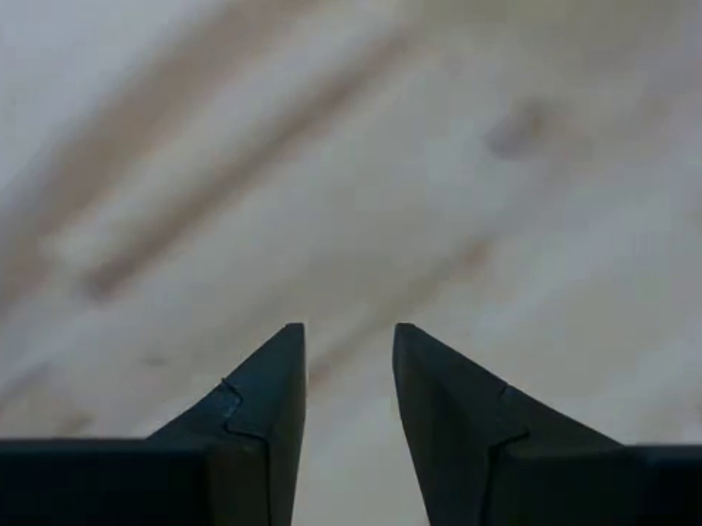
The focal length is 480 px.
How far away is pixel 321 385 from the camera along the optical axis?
22.8 cm

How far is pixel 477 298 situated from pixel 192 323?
0.14m

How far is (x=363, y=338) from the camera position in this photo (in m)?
0.23

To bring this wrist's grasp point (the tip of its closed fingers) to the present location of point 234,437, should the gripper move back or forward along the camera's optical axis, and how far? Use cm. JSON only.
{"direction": "back", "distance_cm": 5.2}

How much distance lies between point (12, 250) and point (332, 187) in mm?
165

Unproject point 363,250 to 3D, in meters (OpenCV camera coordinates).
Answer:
(0.005, -0.006, 0.228)

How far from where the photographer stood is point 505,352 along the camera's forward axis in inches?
9.04

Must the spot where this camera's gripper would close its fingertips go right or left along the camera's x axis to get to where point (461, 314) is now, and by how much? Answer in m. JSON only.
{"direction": "right", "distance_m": 0.051}

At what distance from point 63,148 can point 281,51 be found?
0.12 m

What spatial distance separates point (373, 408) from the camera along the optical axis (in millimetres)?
229

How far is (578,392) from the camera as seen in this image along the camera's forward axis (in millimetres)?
230

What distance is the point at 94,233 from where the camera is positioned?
0.23m

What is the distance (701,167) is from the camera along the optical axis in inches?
9.05

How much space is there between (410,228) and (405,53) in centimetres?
8.3

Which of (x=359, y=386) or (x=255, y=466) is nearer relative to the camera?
(x=255, y=466)

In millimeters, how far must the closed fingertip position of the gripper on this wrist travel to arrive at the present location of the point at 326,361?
122

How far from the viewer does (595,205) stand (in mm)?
229

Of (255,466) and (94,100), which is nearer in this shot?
(255,466)

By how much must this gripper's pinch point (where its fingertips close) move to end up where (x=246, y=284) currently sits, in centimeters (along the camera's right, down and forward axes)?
(-5.2, -1.0, 11.8)

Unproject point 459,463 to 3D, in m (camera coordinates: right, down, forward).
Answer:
(0.016, 0.030, 0.071)

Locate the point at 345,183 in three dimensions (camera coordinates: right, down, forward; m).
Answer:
(-0.003, -0.038, 0.228)

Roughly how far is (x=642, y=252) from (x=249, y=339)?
0.622 ft

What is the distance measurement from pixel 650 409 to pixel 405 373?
0.19 meters

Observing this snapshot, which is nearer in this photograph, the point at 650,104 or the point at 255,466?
the point at 255,466

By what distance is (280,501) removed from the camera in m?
0.07
